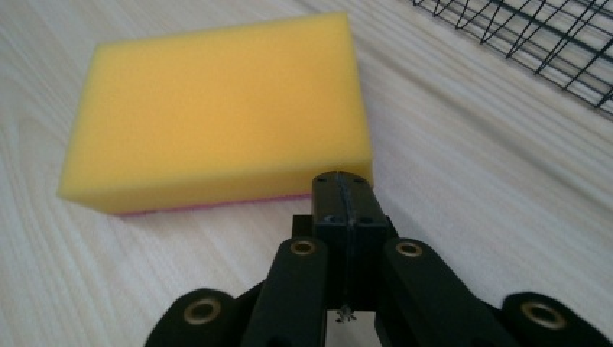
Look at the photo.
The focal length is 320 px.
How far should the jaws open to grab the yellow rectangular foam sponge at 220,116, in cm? 7.1
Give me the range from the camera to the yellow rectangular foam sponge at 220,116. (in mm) 112
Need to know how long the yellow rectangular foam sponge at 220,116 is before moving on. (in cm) 10.7
